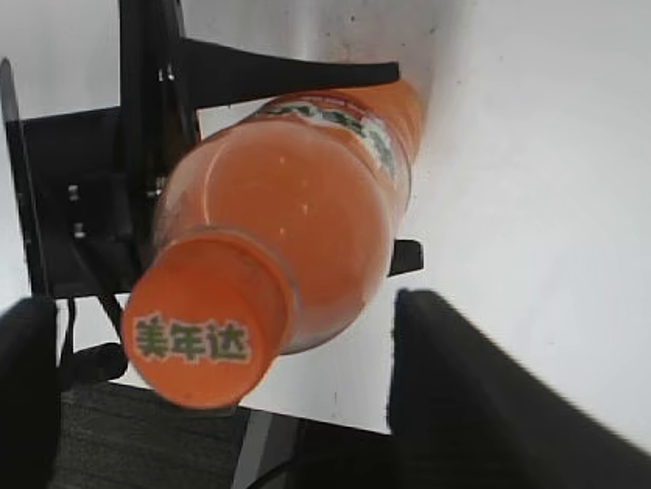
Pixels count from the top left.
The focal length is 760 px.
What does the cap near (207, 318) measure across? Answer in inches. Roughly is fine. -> 1 inch
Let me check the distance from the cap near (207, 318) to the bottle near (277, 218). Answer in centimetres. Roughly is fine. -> 4 centimetres
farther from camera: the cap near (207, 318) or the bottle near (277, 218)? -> the bottle
